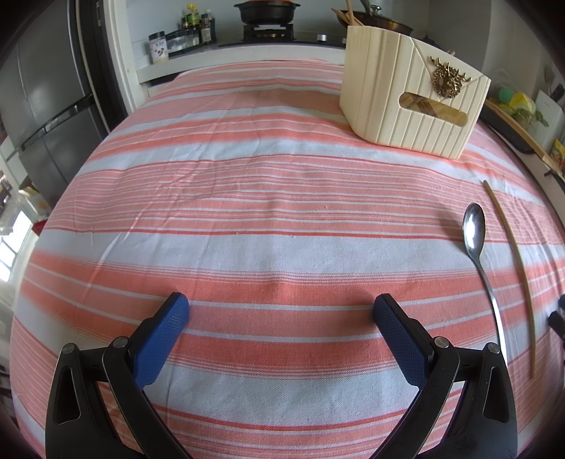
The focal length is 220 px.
### The spot at pixel (439, 284) is how far from the spot at pixel (137, 178) in centimeters?
26.0 cm

### does the camera sit more than 6 cm from the spot at pixel (261, 305)
yes

### Can you tell how far the spot at pixel (137, 178) is from the camera in centimeters?
17.0 cm

### Does the spot at pixel (439, 284) fall at a range of less than 5 cm from the camera?
no

### Estimate depth: the spot at pixel (449, 282). (Unit: centimeters)
11.2 cm

### How far does the camera sit from the spot at pixel (293, 369) in centimeters?
8.9 cm

